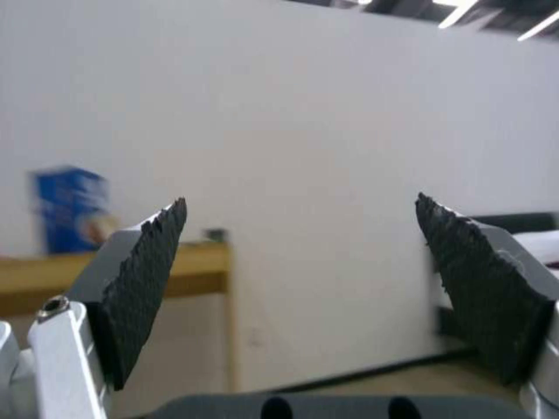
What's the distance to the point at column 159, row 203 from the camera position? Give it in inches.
About 66.3 in.
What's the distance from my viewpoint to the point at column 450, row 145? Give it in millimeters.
About 2435 mm from the camera.
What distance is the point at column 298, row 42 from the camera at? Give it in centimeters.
Its depth is about 209.9 cm.
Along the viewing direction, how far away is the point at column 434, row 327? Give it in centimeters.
The depth is 224.5 cm.
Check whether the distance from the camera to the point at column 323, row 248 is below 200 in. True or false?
True
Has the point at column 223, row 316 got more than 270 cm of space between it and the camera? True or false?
False
